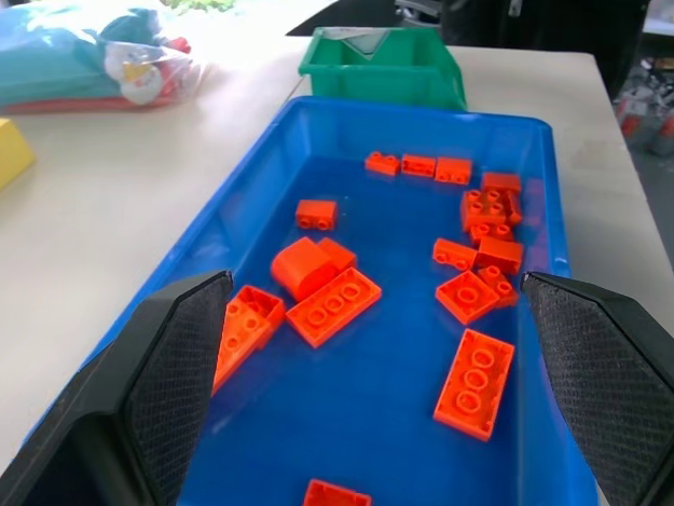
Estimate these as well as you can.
**Question:** Which is further off, the spot at (634,439) or the spot at (440,323)?
**Answer:** I'd go with the spot at (440,323).

**Question:** delta depth the spot at (484,259) vs the spot at (237,353)? Round it.
**Answer:** Something like 5 cm.

**Question:** Does the spot at (354,317) lie beyond 10 cm of the camera?
**Answer:** Yes

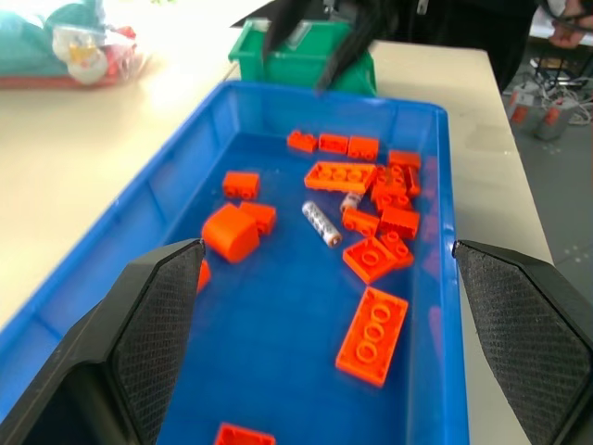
**Question:** Which is further off, the spot at (163,268) or the spot at (302,292)?
**Answer:** I'd go with the spot at (302,292).

**Question:** delta depth the spot at (87,59) vs the spot at (307,237)? Round it.
**Answer:** Something like 17 cm.

**Question:** Does the spot at (236,93) lie beyond 50 cm of the camera?
**Answer:** No

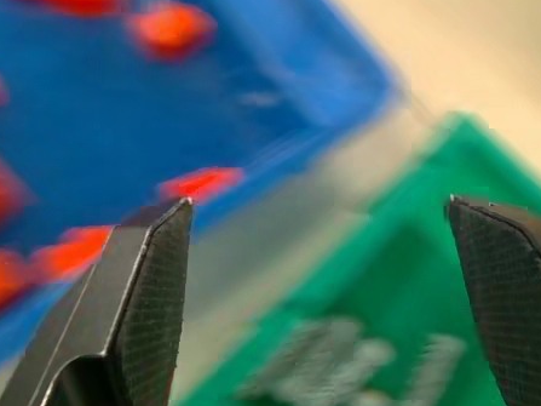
**Question:** Which is further off, the spot at (525,187) or the spot at (482,266)?
**Answer:** I'd go with the spot at (525,187).

**Question:** delta depth the spot at (435,164) vs the spot at (318,298)? Round it.
**Answer:** Something like 3 cm.

**Question:** Does the spot at (81,378) lie beyond 10 cm of the camera?
**Answer:** No

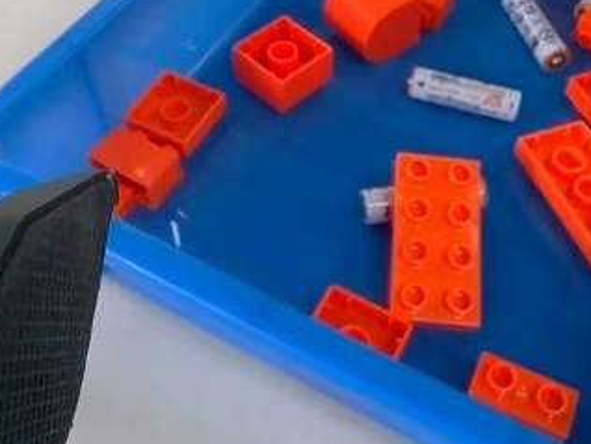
**Question:** Which is further off, the spot at (216,320) or the spot at (240,233)?
**Answer:** I'd go with the spot at (240,233).

**Question:** Does the spot at (372,153) lie beyond 60 cm of the camera?
**Answer:** No

